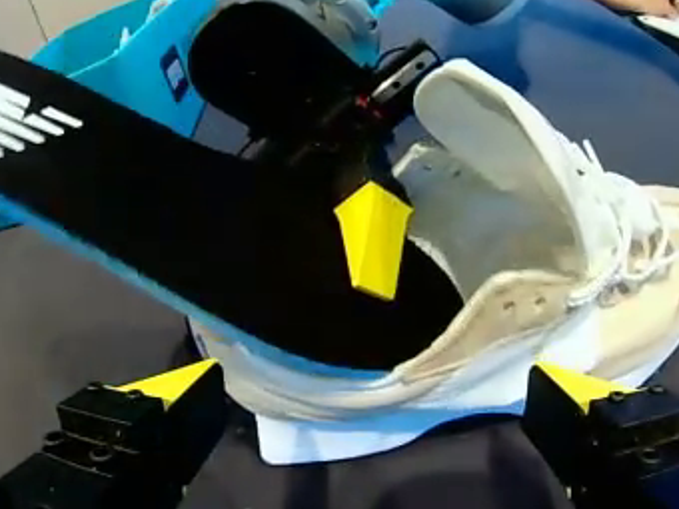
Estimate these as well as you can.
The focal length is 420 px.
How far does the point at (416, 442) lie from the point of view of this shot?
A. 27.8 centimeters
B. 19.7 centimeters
B
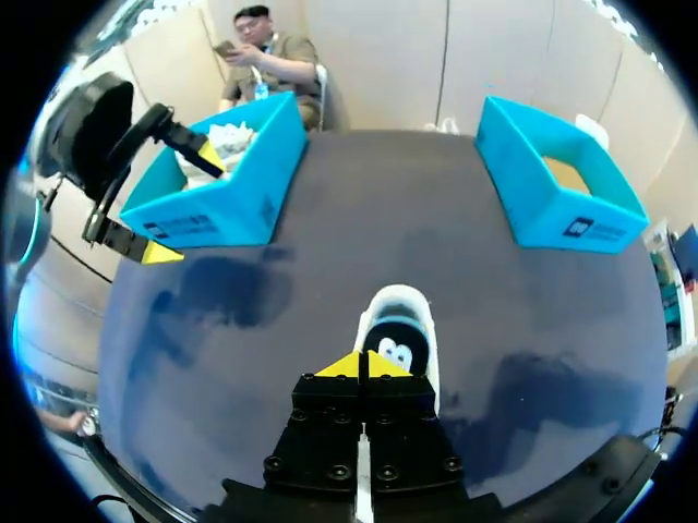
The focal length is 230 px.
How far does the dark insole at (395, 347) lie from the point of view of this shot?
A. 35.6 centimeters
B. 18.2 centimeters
B
